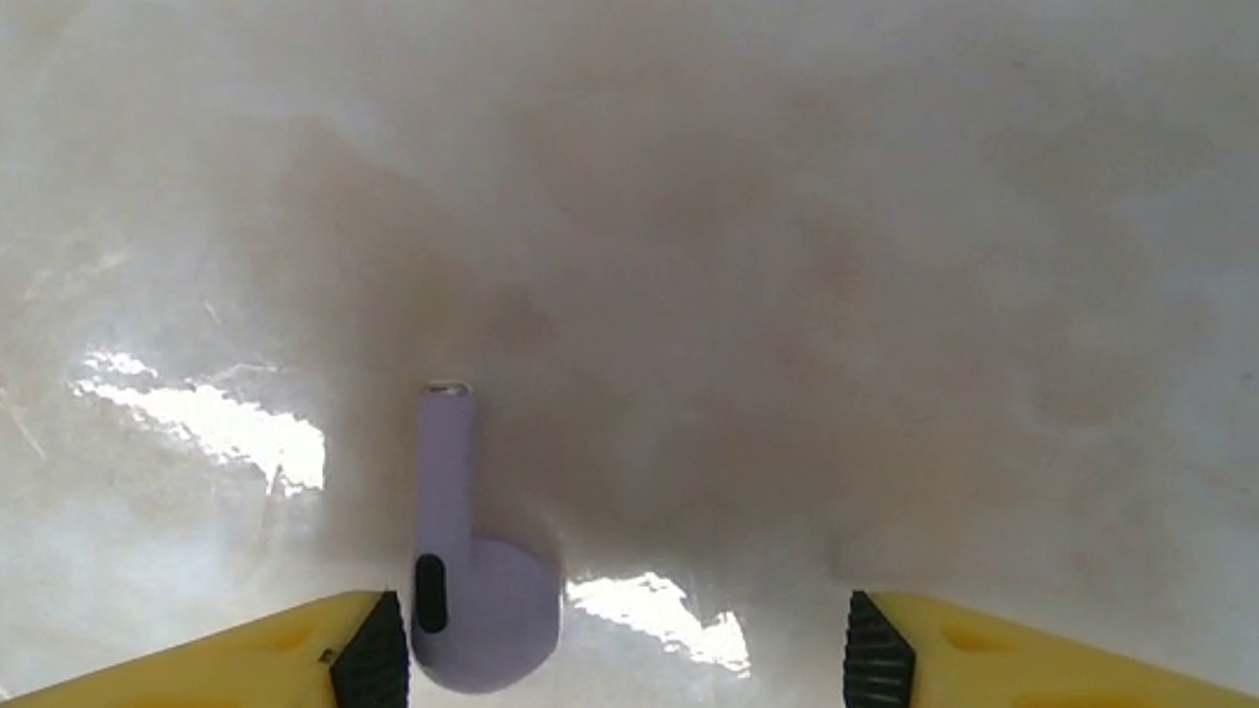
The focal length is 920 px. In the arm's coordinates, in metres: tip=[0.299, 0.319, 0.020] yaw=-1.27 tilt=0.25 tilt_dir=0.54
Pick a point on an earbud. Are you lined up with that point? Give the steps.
Earbud: pixel (484, 594)
Where the gripper would land: (632, 585)
Offset right in the image ≈ -0.016 m
Offset up in the image ≈ 0.001 m
Image right, in the arm's axes = (cos(yaw), sin(yaw)) = (cos(-1.27), sin(-1.27)) = (0.296, -0.955)
Image up, in the arm's axes = (-sin(yaw), cos(yaw)) = (0.955, 0.296)
Move = offset right × image right + offset up × image up = -0.016 × (0.296, -0.955) + 0.001 × (0.955, 0.296) = (-0.004, 0.016) m
New position = tip + move = (0.299, 0.319) + (-0.004, 0.016) = (0.295, 0.335) m
Length of the move = √((-0.004)² + 0.016²) = 0.016 m
Lined up (within 0.02 m)? 0.016 < 0.02, so yes
